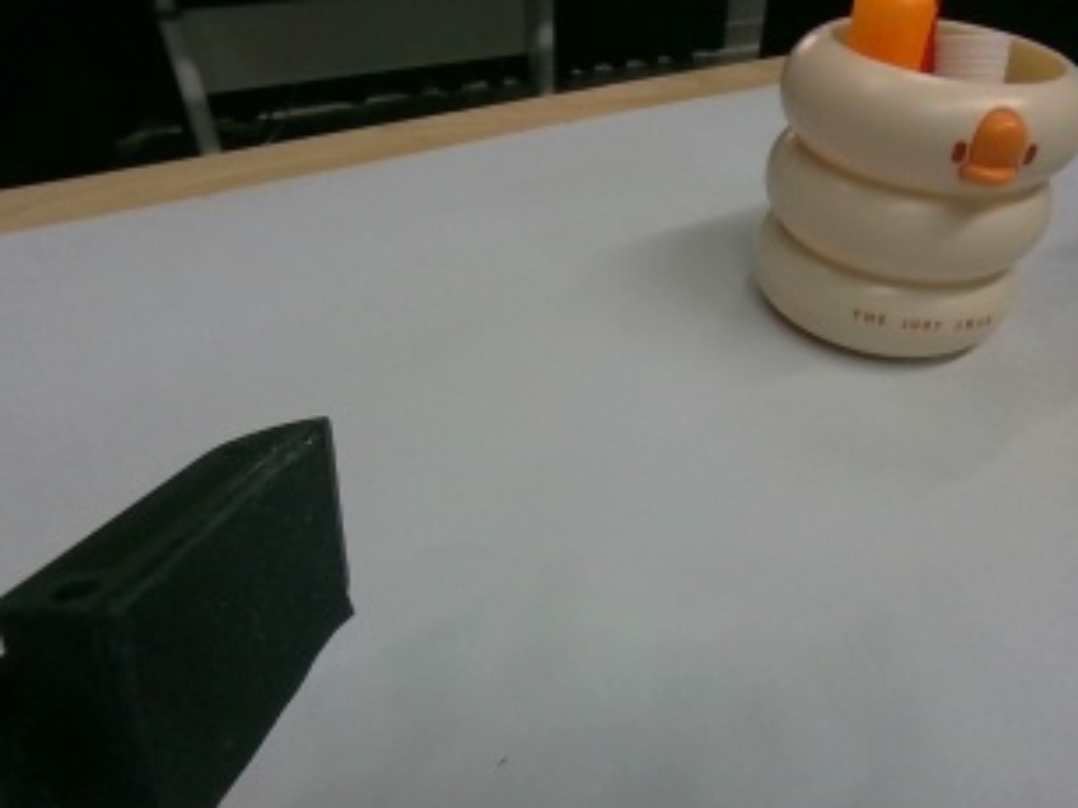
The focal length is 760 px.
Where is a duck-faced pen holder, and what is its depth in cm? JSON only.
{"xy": [915, 162], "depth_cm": 23.1}
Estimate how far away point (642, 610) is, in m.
0.195
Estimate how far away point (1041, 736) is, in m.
0.176
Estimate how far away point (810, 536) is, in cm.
21.8
